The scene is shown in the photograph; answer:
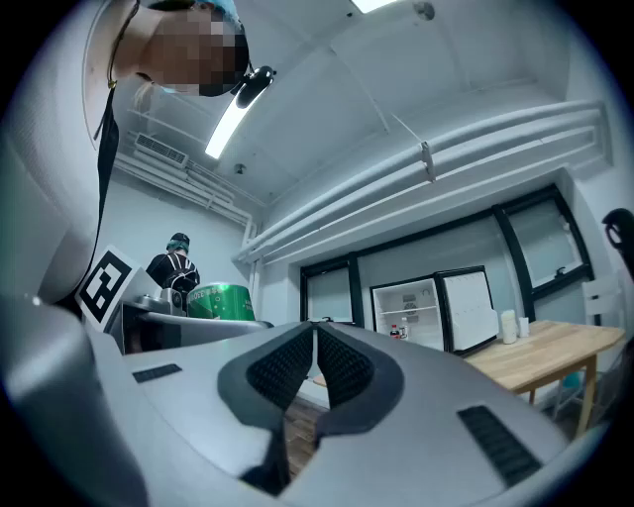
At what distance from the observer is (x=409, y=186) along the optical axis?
106.5 cm

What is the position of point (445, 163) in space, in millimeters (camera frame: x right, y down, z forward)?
(945, -642, 819)

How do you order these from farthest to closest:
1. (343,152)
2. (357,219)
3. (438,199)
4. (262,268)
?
(262,268)
(343,152)
(357,219)
(438,199)

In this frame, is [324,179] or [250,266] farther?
[250,266]

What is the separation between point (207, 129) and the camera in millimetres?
1426

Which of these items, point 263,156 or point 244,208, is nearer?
point 263,156

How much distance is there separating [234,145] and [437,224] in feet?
9.13

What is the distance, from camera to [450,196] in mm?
1013

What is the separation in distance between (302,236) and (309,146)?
1308 millimetres

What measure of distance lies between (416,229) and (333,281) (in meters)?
1.18

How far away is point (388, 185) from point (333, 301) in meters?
1.46

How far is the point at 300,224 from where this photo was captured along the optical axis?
5.487ft

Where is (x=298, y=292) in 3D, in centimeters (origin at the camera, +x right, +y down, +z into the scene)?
(-29.2, 63.8, 217.4)

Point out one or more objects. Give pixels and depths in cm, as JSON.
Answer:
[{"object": "fridge", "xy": [407, 313], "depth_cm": 88.6}]

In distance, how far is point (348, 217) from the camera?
154.9cm

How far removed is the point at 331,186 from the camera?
1.83m

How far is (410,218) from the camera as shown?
47.96 inches

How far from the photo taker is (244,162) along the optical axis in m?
2.08
